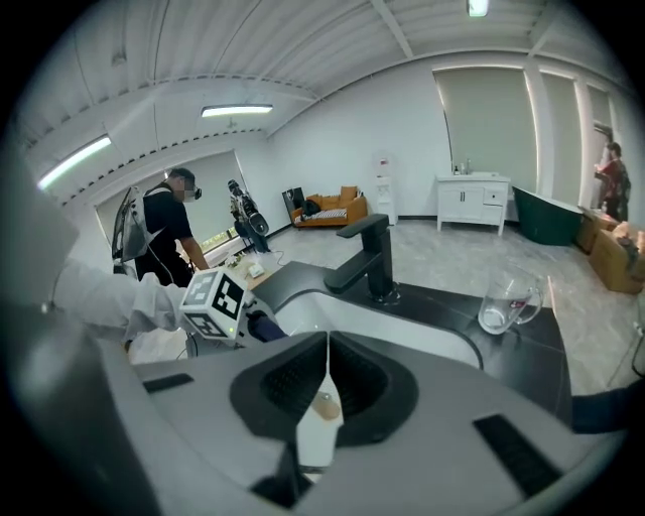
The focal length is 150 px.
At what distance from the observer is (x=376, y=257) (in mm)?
255

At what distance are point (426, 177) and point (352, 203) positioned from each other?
4.562 feet

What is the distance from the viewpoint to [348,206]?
266.4 centimetres

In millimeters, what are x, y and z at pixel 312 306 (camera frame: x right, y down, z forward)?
(-43, 141, 425)

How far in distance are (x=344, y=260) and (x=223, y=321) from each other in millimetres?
1894

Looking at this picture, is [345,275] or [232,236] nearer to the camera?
[345,275]

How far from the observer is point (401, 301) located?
0.301 metres

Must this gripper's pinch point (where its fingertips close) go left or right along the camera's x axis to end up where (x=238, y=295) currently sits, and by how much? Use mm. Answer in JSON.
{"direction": "left", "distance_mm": 130}

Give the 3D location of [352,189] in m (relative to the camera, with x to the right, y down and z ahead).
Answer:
(0.507, -1.417, 2.984)

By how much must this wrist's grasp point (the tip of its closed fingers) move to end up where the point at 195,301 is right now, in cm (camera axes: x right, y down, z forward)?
(-16.8, 0.5, 5.2)

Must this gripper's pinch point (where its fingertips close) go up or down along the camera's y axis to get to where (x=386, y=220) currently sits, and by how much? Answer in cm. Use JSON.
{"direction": "up", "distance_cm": 11.8}

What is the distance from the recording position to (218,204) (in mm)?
3092

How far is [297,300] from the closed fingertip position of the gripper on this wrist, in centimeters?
33.3

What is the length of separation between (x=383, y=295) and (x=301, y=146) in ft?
13.055

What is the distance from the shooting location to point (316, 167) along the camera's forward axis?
3224 mm

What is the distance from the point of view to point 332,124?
247.6 centimetres

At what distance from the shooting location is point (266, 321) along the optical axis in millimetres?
264

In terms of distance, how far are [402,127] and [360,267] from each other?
9.710 feet

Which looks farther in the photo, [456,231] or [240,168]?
[240,168]

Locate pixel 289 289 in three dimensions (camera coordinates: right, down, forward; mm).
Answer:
(-118, 98, 455)

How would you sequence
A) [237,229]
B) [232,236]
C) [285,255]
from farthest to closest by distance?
[232,236]
[237,229]
[285,255]

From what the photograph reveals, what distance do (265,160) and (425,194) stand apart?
157.11 inches

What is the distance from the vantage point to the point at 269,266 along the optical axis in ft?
8.141

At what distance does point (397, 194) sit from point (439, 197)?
0.899 metres

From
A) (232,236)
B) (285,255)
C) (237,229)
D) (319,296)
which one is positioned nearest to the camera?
(319,296)

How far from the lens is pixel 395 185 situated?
2505 mm

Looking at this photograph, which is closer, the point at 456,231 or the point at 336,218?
the point at 456,231
